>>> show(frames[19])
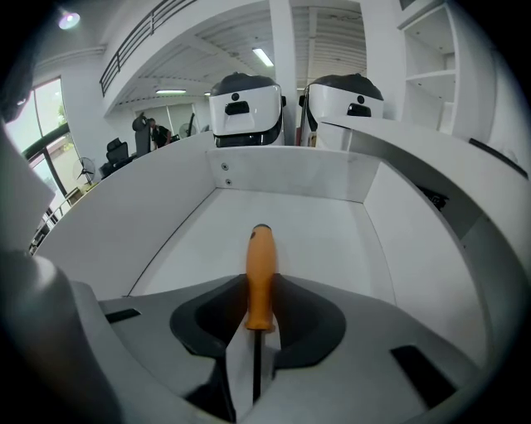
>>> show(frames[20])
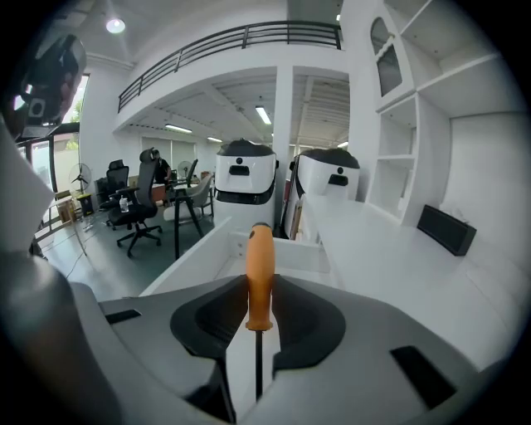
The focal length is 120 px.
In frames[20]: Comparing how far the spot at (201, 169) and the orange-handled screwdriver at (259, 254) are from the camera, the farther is the spot at (201, 169).
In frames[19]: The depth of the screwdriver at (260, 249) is 0.117 m.
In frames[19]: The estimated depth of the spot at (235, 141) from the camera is 0.830 m.
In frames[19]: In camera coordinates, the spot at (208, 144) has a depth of 0.208 m.
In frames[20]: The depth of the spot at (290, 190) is 1.281 m.
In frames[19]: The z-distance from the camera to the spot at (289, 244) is 0.141 m.
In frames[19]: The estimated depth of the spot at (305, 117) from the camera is 0.804 m.
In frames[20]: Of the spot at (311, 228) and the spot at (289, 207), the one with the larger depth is the spot at (289, 207).
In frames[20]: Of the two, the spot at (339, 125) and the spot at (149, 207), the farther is the spot at (339, 125).
